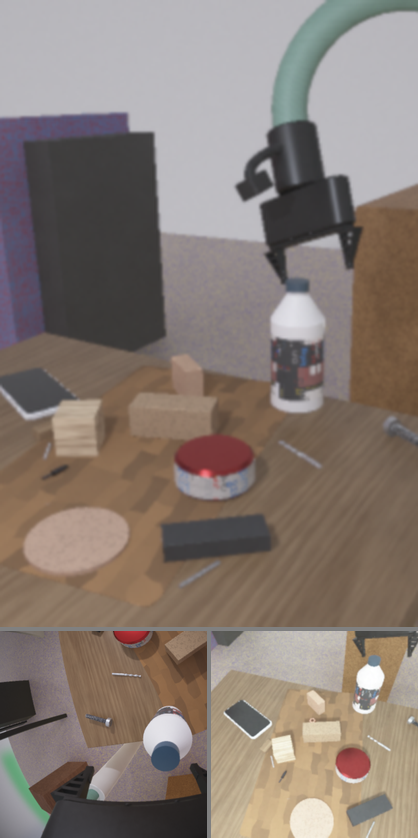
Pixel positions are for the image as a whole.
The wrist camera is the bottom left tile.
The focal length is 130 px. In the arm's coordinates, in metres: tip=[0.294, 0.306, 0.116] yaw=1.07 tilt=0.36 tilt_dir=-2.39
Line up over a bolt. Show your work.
Bolt: pixel (107, 721)
Spot straight below the gripper: (150, 752)
Gap right in the picture ≈ -0.122 m
Gap up in the picture ≈ 0.006 m
Picture right, in the arm's axes = (cos(yaw), sin(yaw)) = (cos(1.07), sin(1.07)) = (0.480, 0.877)
Picture up, in the arm's axes = (-sin(yaw), cos(yaw)) = (-0.877, 0.480)
Move = gap right * picture right + gap up * picture up = -0.122 * (0.480, 0.877) + 0.006 * (-0.877, 0.480) = (-0.064, -0.104) m
New position = tip + move = (0.294, 0.306) + (-0.064, -0.104) = (0.230, 0.202) m
Length of the move = sqrt((-0.064)^2 + (-0.104)^2) = 0.122 m
Lined up already (within 0.02 m)? 0.122 >= 0.02, so no
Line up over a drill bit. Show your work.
Drill bit: pixel (125, 674)
Spot straight below the gripper: (150, 752)
Gap right in the picture ≈ -0.082 m
Gap up in the picture ≈ 0.116 m
Picture right, in the arm's axes = (cos(yaw), sin(yaw)) = (cos(1.07), sin(1.07)) = (0.480, 0.877)
Picture up, in the arm's axes = (-sin(yaw), cos(yaw)) = (-0.877, 0.480)
Move = gap right * picture right + gap up * picture up = -0.082 * (0.480, 0.877) + 0.116 * (-0.877, 0.480) = (-0.141, -0.016) m
New position = tip + move = (0.294, 0.306) + (-0.141, -0.016) = (0.153, 0.290) m
Length of the move = sqrt((-0.141)^2 + (-0.016)^2) = 0.142 m
Lined up already (within 0.02 m)? 0.142 >= 0.02, so no
